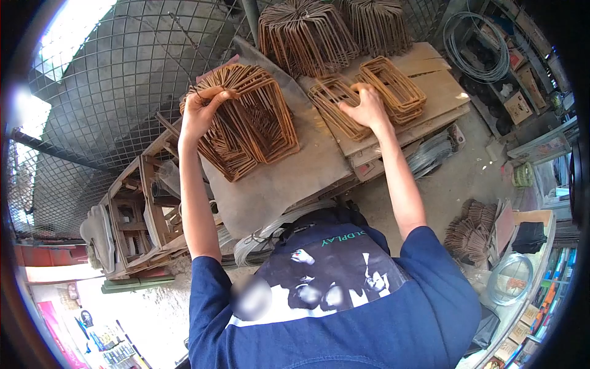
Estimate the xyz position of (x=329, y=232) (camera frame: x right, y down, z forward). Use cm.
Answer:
(6.8, 10.2, 38.4)

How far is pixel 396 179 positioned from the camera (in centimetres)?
35.8

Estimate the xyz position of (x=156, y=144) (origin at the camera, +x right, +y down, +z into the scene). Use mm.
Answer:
(-795, -223, 840)

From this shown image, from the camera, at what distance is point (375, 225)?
4.489 ft

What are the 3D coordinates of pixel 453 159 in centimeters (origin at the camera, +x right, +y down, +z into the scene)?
(154.7, -24.5, 137.9)

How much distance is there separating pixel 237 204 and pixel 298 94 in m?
0.359

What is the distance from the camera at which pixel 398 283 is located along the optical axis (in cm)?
17.6

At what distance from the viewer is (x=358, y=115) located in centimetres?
37.9

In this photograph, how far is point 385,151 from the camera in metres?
0.363

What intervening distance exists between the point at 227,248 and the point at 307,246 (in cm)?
142.8

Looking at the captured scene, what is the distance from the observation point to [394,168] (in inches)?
14.03

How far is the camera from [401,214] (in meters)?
0.358

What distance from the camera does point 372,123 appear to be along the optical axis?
0.359 metres

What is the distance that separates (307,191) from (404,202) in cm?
23.1

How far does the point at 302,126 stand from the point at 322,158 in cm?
11.5

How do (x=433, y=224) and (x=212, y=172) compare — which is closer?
(x=212, y=172)

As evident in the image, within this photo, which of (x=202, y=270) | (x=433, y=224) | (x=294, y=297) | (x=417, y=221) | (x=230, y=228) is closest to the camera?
(x=294, y=297)

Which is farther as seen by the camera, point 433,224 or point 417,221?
point 433,224

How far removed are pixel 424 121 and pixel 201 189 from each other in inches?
25.13

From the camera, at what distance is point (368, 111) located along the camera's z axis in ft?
1.197

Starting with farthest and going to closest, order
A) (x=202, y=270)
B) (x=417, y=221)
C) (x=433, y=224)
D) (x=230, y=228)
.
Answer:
(x=433, y=224)
(x=230, y=228)
(x=417, y=221)
(x=202, y=270)

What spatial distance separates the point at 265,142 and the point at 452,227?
1.707 metres
